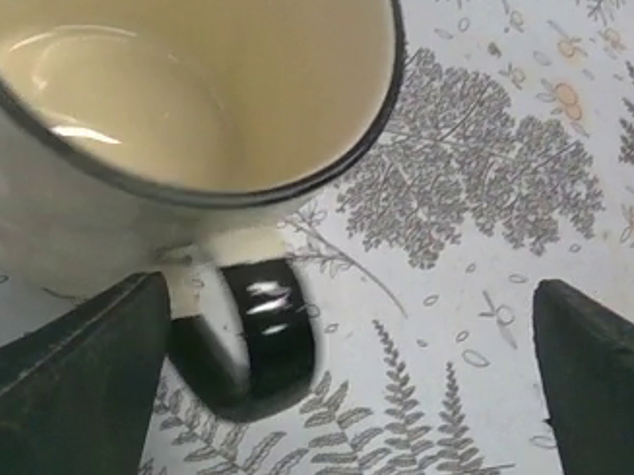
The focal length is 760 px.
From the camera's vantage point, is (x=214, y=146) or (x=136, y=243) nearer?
(x=136, y=243)

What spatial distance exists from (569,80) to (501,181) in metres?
0.068

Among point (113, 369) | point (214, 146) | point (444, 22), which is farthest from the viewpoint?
point (444, 22)

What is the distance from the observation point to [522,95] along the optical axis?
29.2cm

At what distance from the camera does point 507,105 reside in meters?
0.287

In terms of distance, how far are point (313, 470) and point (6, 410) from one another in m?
0.134

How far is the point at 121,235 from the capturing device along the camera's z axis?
143mm

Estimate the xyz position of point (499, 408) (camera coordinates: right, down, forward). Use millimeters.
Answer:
(58, 54, 241)

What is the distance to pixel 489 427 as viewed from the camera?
0.237 m

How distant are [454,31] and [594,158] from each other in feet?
0.249

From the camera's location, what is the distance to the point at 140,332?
13.6 cm

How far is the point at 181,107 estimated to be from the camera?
8.18 inches

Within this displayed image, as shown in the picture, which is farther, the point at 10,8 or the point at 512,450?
the point at 512,450

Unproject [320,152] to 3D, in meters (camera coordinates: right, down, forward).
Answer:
(0.001, -0.017, 0.152)

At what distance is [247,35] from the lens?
0.193 m

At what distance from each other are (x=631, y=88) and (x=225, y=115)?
201 millimetres

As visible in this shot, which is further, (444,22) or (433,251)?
(444,22)

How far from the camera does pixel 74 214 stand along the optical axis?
5.43 inches

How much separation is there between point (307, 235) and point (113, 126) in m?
0.065

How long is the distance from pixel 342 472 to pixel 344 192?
8.4 cm

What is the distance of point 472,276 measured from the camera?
253 millimetres

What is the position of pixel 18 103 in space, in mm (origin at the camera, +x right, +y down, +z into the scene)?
(-45, -20, 116)

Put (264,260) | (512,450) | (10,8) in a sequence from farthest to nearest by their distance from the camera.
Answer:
1. (512,450)
2. (10,8)
3. (264,260)
